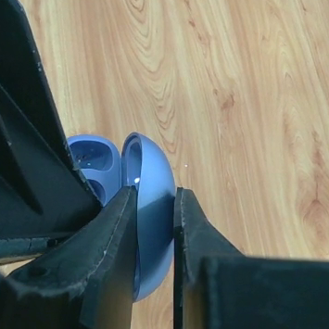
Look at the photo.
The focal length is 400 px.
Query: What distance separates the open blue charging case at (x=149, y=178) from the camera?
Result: 14.3 cm
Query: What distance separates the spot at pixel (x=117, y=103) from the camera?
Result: 45.2 cm
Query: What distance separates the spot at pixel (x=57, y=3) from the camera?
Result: 46.6 cm
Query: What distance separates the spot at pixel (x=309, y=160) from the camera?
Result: 49.1 cm
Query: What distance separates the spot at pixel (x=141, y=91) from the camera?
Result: 46.2 cm
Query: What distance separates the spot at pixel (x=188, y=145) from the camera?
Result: 45.9 cm
